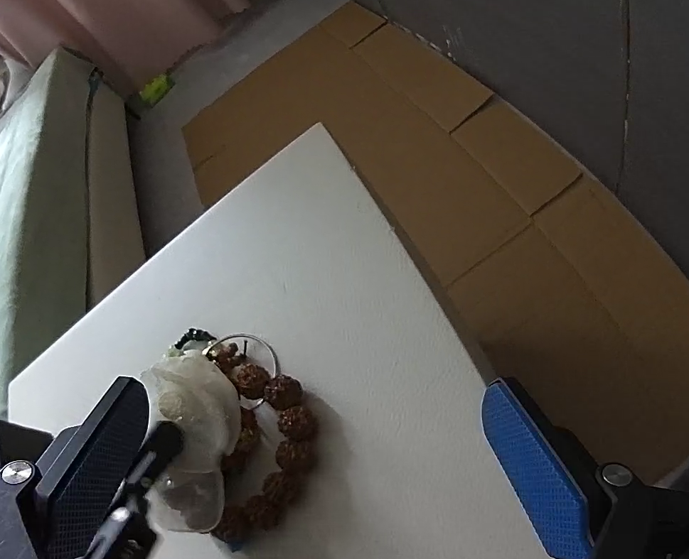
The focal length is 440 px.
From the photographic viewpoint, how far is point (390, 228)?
22.8cm

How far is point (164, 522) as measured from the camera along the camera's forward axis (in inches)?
7.30

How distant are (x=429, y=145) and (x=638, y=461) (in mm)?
628

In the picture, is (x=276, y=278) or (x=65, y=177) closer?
(x=276, y=278)

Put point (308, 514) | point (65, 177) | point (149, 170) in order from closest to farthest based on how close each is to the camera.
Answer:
point (308, 514)
point (65, 177)
point (149, 170)

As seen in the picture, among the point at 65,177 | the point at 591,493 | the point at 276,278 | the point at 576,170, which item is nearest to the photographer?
the point at 591,493

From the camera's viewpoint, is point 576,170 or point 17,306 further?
point 576,170

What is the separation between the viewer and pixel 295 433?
197mm

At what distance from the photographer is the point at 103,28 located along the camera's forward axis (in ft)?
3.67

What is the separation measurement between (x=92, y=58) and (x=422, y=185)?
48.88 inches

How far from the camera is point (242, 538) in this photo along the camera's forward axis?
7.66 inches

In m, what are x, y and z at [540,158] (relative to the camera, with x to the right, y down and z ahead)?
(0.331, -0.198, 0.663)

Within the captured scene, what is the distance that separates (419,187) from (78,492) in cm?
73.5

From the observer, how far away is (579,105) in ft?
1.70

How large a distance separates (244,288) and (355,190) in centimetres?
8.9

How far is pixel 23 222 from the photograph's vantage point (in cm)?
56.9

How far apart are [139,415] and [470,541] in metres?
0.14

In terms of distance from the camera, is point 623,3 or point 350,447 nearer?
point 350,447

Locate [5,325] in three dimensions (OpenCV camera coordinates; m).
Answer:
(-0.436, 0.066, 0.443)

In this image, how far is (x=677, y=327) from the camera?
1.554 ft

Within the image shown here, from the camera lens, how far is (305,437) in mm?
198

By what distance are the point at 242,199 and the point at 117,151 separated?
978mm

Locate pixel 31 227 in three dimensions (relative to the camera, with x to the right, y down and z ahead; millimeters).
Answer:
(-507, -81, 580)
